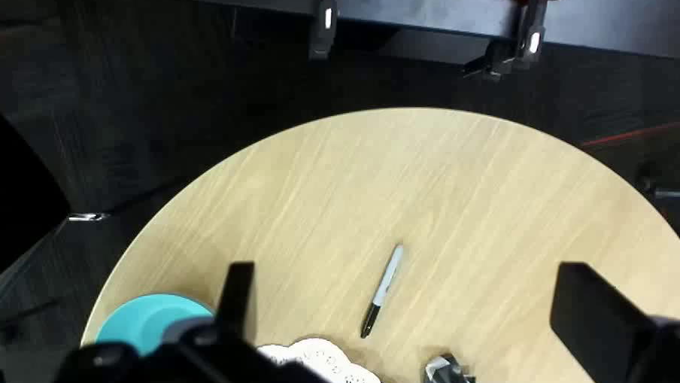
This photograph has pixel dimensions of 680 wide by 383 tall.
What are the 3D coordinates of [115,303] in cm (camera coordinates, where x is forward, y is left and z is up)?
(69.3, 29.2, -14.6)

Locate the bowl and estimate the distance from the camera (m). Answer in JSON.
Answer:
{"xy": [149, 320], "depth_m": 0.691}

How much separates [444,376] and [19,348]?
1.209 m

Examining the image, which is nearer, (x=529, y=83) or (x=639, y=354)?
(x=639, y=354)

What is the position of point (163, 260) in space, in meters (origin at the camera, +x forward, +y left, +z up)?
(0.695, 0.228, -0.089)

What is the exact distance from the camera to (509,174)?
0.727 meters

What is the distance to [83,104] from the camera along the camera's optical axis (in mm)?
1350

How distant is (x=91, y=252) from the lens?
4.576 ft

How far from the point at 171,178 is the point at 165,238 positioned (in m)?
0.732

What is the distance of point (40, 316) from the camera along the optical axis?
4.594 ft

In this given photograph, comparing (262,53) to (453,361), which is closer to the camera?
(453,361)

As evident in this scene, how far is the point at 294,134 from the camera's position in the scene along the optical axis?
27.17 inches

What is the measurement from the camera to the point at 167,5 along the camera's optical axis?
4.404 ft

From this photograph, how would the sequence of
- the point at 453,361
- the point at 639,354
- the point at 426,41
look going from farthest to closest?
the point at 426,41
the point at 453,361
the point at 639,354

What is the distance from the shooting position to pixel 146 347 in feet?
2.288

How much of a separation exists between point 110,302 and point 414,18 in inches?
20.76

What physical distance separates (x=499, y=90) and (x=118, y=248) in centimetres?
107.0

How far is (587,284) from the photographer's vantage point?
14.6cm
